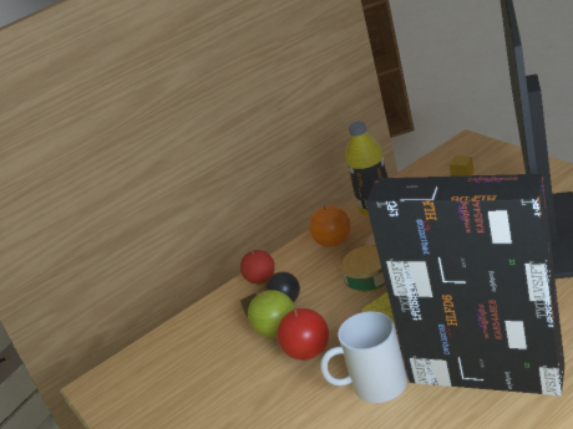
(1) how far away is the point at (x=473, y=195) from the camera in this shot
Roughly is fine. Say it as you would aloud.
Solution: Nine hundred ninety-five millimetres.
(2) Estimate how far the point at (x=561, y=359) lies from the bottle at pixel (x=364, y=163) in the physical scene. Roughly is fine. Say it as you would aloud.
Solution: Five hundred twenty-one millimetres.
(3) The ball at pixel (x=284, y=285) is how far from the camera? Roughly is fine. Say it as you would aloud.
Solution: One thousand three hundred seventy-nine millimetres.
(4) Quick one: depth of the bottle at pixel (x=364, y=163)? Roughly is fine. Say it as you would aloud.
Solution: One thousand five hundred six millimetres.
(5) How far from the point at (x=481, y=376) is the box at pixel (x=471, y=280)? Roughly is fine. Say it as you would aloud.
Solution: One hundred sixty-six millimetres.
